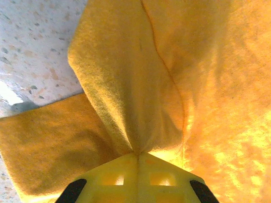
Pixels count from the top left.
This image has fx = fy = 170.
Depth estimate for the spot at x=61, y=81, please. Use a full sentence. In this image, the depth of the spot at x=61, y=81 is roughly 103 mm.
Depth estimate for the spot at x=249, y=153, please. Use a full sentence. In this image, the depth of the spot at x=249, y=153 is roughly 158 mm.
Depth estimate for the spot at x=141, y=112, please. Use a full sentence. In this image, the depth of the spot at x=141, y=112 is roughly 104 mm.
